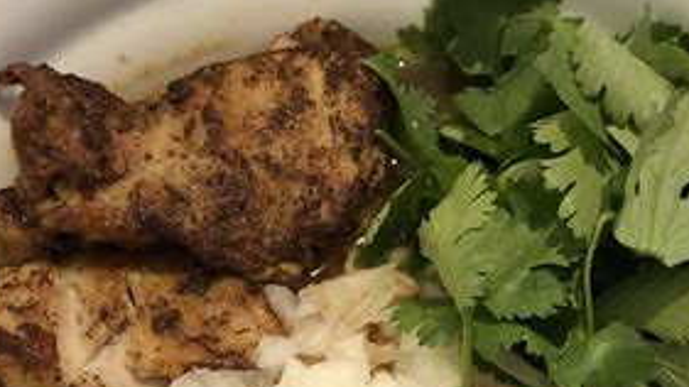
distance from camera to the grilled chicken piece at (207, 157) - 13in.
